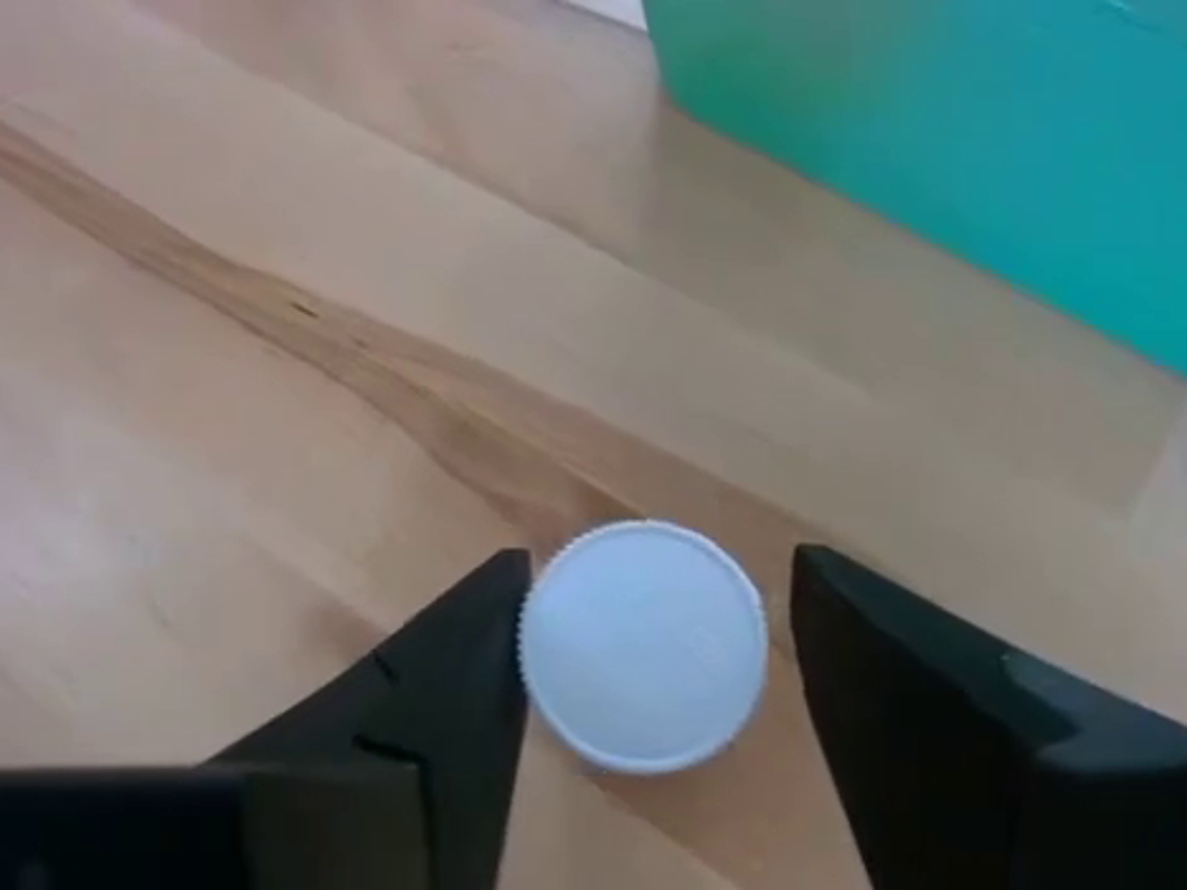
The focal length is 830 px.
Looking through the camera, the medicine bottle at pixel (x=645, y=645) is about 3.5 inches away.
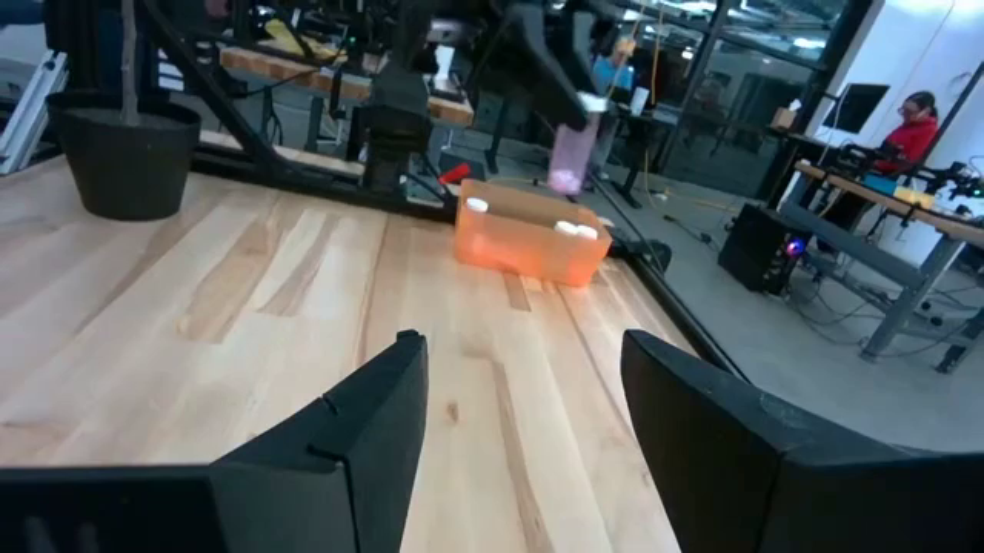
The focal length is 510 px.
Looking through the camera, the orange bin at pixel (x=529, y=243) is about 22.6 inches away.
